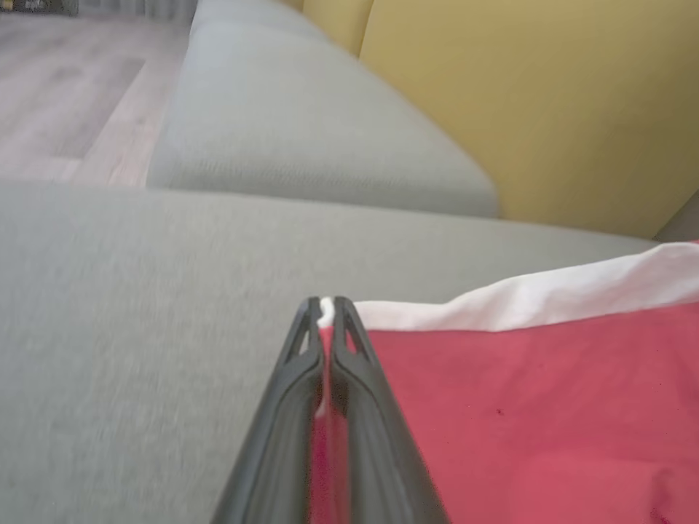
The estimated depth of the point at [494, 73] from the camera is 71.7 cm.
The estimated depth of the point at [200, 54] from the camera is 78.7 cm.
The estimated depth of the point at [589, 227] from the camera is 61.8 cm.
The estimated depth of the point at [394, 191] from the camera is 52.9 cm.
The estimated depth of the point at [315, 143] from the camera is 51.6 cm.
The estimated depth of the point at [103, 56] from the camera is 170.5 cm.
